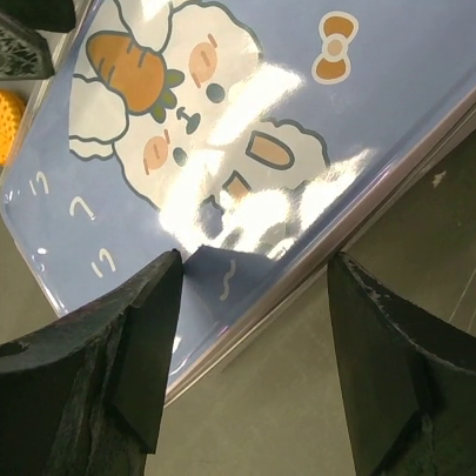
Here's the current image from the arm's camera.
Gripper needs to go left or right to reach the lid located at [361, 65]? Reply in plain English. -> Right, judging by the image.
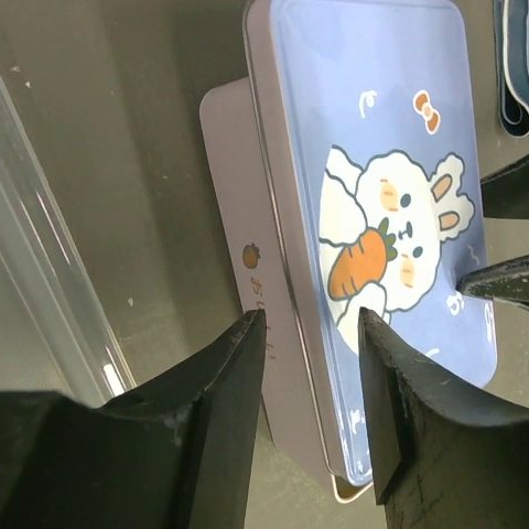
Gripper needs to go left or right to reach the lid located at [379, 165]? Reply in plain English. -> Right, judging by the image.
